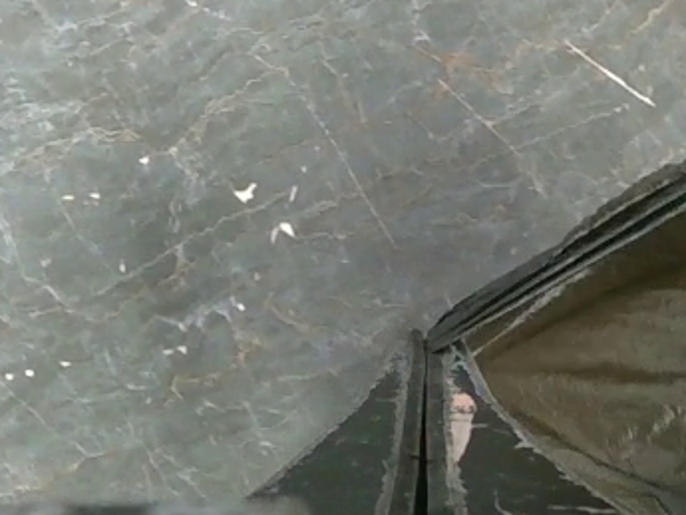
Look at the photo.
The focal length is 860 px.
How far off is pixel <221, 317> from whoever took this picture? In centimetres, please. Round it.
Roughly 39 cm from the viewpoint.
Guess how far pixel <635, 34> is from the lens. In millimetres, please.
About 496 mm from the camera.
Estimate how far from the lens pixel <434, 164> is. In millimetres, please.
Around 436 mm.
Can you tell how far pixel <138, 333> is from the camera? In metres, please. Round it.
Looks like 0.38 m.
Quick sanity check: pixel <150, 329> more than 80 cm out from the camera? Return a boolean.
false
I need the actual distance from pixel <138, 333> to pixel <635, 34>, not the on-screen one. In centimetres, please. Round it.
~33 cm
